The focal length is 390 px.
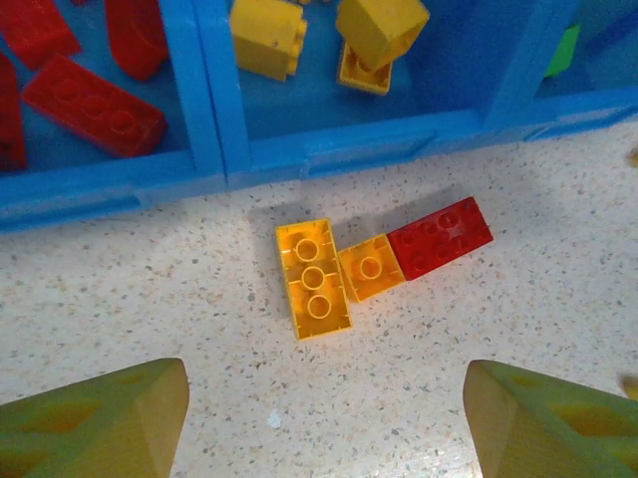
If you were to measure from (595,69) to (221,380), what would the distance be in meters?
0.342

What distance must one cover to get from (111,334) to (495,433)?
202 mm

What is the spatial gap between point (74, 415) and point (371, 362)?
0.187 meters

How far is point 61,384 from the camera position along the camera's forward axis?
20.3 centimetres

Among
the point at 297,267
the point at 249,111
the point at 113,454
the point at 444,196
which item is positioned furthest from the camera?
the point at 444,196

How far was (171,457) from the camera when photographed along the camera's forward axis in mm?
86

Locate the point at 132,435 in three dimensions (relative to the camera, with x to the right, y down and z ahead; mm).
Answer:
(-33, 35, 69)

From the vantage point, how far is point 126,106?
0.683ft

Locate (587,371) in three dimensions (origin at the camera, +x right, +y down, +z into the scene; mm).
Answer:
(183, 91, 262)

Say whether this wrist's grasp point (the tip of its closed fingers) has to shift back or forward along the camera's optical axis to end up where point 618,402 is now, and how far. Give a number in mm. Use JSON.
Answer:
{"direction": "back", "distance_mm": 26}

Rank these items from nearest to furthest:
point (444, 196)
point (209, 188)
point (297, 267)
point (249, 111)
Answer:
point (209, 188)
point (297, 267)
point (249, 111)
point (444, 196)

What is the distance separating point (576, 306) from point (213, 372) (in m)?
0.247

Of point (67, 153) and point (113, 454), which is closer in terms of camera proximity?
point (113, 454)

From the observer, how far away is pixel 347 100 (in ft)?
0.847

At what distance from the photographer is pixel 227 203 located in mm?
236

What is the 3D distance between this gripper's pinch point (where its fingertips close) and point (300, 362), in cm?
14.1

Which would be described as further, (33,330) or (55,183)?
(33,330)

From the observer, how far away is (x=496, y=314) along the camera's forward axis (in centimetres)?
25.7

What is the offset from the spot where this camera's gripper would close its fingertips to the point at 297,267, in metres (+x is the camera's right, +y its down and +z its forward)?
(-0.013, -0.018, 0.125)

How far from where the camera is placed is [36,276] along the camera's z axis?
0.688 feet

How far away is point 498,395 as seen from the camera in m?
0.076

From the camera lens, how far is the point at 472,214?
0.796 feet

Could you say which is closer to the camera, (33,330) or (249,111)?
(33,330)

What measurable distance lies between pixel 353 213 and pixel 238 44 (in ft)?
0.400

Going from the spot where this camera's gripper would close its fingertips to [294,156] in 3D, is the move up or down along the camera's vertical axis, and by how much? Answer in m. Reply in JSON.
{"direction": "up", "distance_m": 0.074}

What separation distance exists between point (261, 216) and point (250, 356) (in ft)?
0.272

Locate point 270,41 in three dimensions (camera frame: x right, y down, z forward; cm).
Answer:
(-2.8, -11.3, 22.1)
